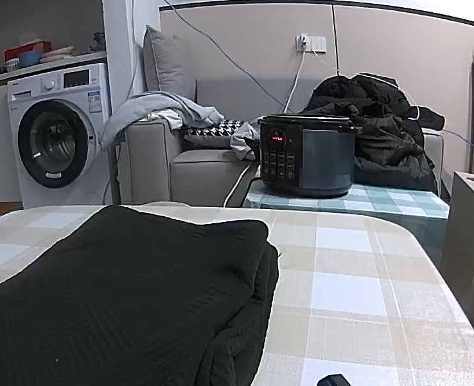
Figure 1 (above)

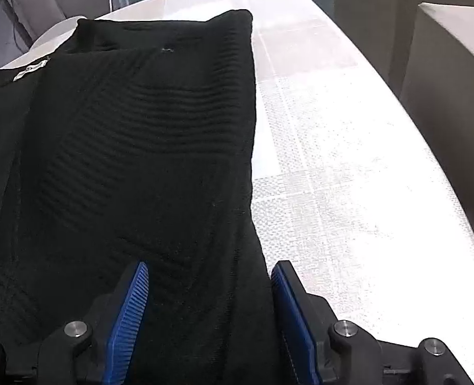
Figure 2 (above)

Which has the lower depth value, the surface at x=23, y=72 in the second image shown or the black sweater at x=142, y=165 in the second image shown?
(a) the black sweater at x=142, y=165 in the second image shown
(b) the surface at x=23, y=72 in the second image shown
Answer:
a
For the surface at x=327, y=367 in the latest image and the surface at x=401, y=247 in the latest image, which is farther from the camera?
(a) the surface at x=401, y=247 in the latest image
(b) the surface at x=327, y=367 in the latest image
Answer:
a
